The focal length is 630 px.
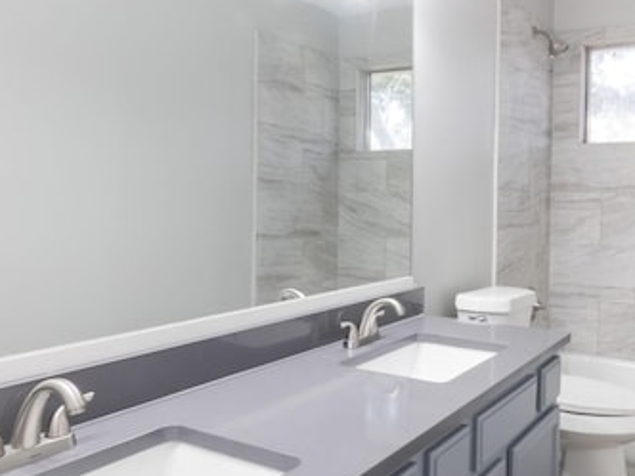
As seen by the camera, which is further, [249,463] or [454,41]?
[454,41]

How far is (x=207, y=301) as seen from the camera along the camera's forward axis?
1.61m

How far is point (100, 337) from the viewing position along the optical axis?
4.53 feet

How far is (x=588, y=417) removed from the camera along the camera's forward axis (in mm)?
2256

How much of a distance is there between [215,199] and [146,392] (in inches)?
19.4

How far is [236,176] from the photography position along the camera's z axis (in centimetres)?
169

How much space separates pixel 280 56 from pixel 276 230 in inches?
19.5

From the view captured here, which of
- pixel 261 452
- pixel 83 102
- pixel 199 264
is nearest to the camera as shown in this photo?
pixel 261 452

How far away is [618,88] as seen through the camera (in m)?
3.39

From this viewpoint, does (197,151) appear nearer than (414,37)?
Yes

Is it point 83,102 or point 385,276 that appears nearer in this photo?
point 83,102

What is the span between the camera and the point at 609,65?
3.43m

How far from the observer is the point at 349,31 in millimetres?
2077

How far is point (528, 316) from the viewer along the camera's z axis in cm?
260

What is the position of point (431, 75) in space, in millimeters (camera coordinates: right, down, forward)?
(450, -639, 2427)

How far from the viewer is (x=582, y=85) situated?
11.4 ft

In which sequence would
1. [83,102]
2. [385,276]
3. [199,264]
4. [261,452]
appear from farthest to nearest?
[385,276]
[199,264]
[83,102]
[261,452]

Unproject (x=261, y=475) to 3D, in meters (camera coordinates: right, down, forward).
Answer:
(-0.09, 0.41, 1.11)

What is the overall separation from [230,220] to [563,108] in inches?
101

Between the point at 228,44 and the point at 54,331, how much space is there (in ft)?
2.64

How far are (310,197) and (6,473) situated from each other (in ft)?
3.60

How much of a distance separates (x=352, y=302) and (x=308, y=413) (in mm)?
770

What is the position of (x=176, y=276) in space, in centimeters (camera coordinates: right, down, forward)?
(-32, 9, 155)
